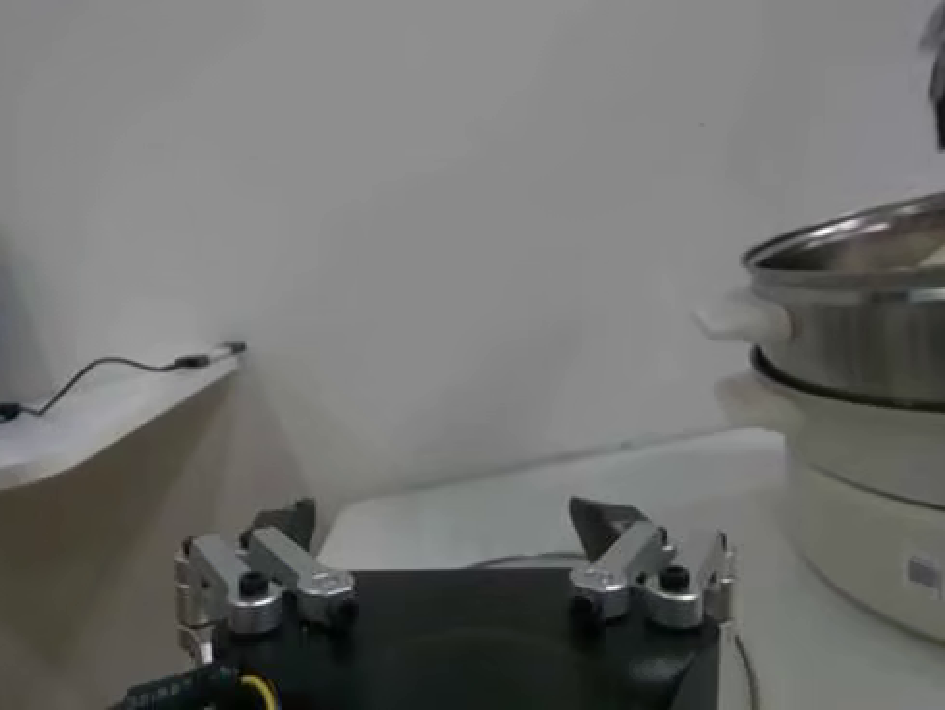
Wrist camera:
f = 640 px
To grasp the handle at column 741, row 317, the gripper must open about 6 cm.
